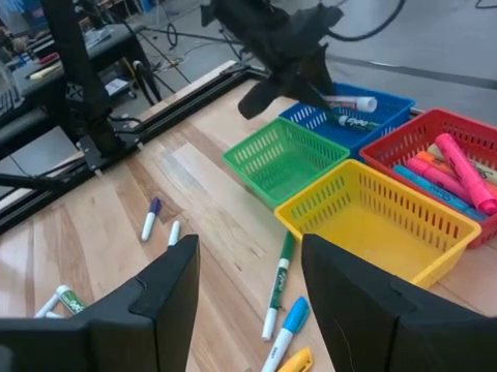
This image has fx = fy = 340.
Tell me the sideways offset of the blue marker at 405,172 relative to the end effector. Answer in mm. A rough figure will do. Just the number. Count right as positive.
207
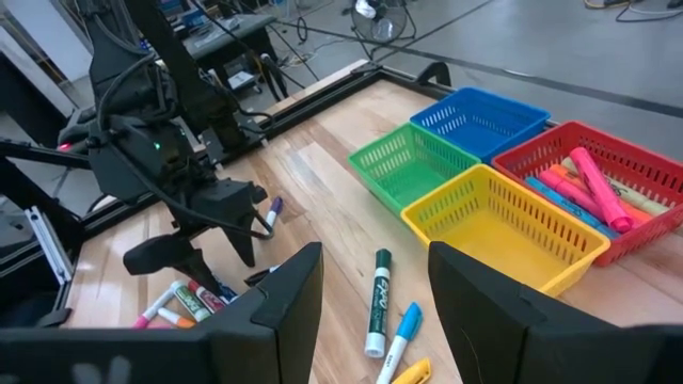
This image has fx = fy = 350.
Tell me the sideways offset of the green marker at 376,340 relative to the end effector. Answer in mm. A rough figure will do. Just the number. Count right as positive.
21
